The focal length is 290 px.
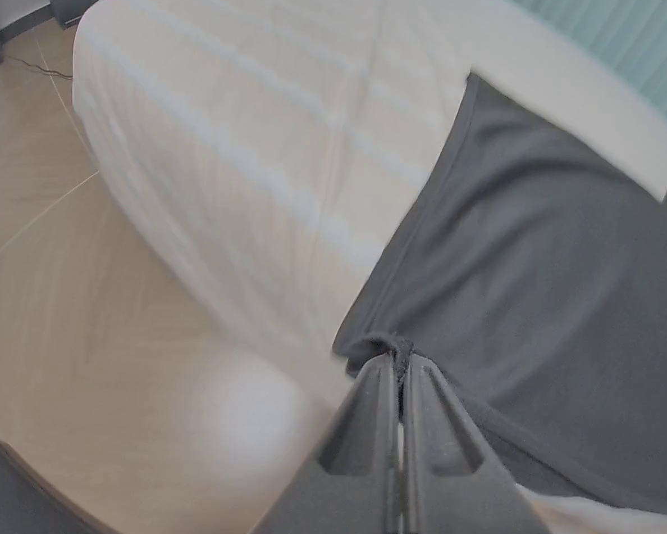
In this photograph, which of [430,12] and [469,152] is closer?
[469,152]

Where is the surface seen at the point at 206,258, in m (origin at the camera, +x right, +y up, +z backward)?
(-0.124, 0.005, -0.284)

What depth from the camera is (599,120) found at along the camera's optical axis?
343 mm

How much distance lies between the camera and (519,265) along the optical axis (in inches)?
6.89

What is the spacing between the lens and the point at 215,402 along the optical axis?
1.636ft

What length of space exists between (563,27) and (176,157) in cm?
177.1

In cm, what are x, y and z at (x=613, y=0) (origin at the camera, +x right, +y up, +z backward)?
(125.7, 121.1, -57.4)

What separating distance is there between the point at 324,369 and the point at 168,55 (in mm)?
330

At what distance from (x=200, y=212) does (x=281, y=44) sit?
19.2 cm

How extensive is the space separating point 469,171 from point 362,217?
106mm

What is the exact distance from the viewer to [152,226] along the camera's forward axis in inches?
14.79

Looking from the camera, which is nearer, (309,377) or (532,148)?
(532,148)

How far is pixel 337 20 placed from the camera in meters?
0.30

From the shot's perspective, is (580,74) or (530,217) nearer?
(530,217)

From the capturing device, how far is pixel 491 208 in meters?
0.20

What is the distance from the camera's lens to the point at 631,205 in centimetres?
22.0

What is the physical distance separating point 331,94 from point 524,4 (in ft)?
5.37

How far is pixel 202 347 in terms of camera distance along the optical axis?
534mm

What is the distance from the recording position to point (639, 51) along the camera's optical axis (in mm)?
648

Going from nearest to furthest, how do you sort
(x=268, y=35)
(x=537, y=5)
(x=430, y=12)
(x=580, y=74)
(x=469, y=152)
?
(x=469, y=152) < (x=268, y=35) < (x=430, y=12) < (x=580, y=74) < (x=537, y=5)

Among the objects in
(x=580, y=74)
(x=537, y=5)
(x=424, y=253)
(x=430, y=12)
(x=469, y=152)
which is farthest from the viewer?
(x=537, y=5)

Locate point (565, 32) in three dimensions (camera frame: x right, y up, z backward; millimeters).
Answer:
(1125, 1159, -850)

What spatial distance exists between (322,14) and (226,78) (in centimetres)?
20.9
